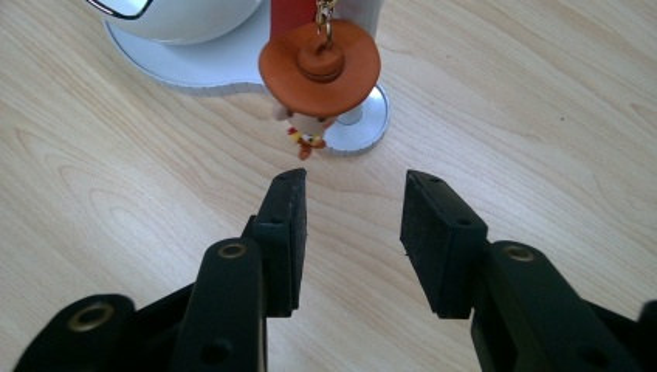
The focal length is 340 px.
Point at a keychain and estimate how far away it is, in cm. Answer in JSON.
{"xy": [319, 61], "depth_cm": 10.8}
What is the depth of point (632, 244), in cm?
23.1
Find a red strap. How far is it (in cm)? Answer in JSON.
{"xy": [290, 19], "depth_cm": 11.5}
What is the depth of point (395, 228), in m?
0.24
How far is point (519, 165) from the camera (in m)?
0.24
